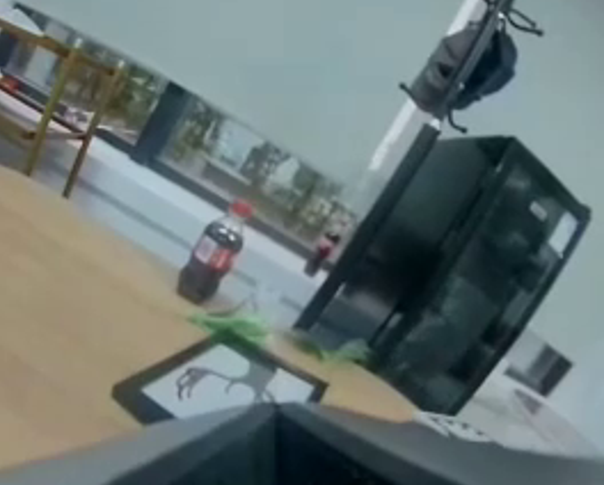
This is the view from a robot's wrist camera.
Let me know the depth of the black cabinet at pixel (454, 275). Measure in cm. No need to be exact. Reply in plain English. The camera sees the black cabinet at pixel (454, 275) at a depth of 82 cm.
The cola bottle at pixel (207, 261) nearer to the lens than the spot at (163, 465)? (yes/no) no
Depth of the spot at (72, 303) from the viewer (cm)? No need to be exact. Reply in plain English. From the viewpoint of this photo, the spot at (72, 303) is 30 cm away.
Is the spot at (113, 380) at less than 20 cm from the camera? (yes/no) no
Can you tell if the spot at (431, 307) is closer to the camera than the spot at (525, 106)? (yes/no) yes
Please give distance of the black cabinet at pixel (454, 275) from the cola bottle at pixel (207, 261). Measure in cm. No need to be exact. Reply in plain English. The real-world distance between the black cabinet at pixel (454, 275) and the cola bottle at pixel (207, 261) is approximately 63 cm.
